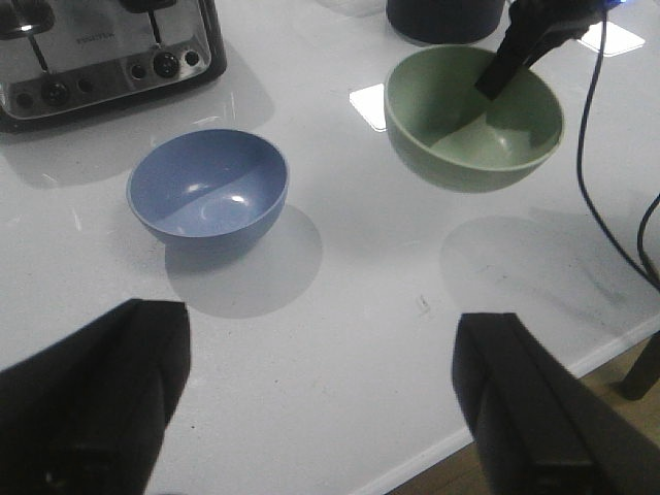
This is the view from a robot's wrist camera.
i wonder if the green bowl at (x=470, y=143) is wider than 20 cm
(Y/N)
N

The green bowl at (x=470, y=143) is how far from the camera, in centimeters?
42.0

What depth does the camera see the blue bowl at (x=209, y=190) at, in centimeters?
48.5

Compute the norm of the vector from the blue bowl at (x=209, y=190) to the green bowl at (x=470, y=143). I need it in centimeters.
24.3

